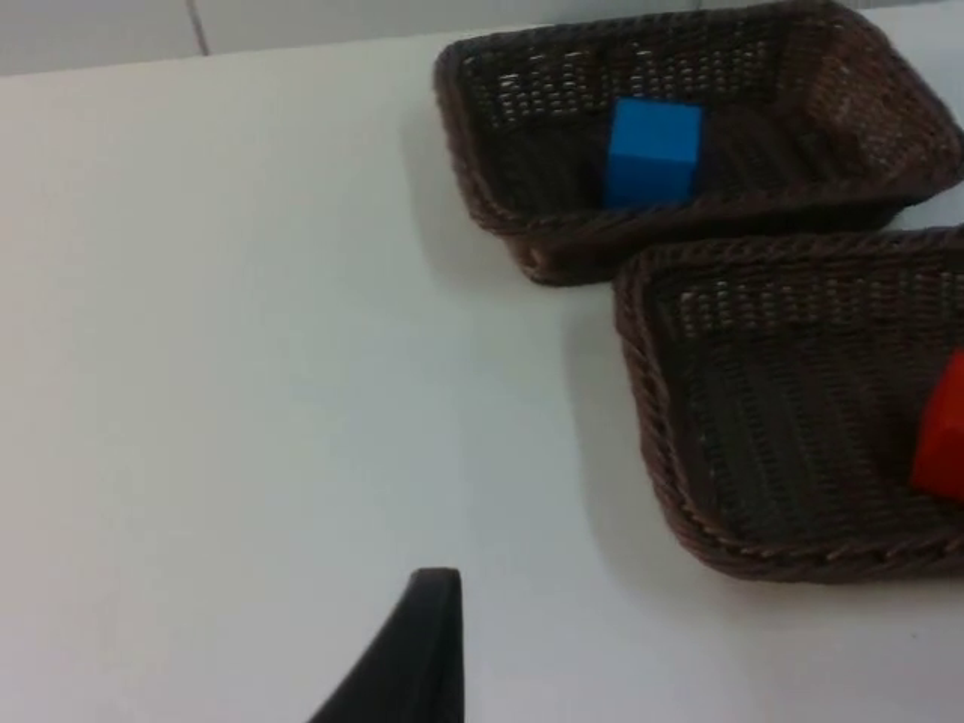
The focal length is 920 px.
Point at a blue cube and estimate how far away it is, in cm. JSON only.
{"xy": [654, 143], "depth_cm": 53.0}
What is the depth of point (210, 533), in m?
0.447
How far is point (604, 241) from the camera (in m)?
0.497
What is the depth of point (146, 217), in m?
0.596
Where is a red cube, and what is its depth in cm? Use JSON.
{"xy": [939, 463], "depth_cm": 42.7}
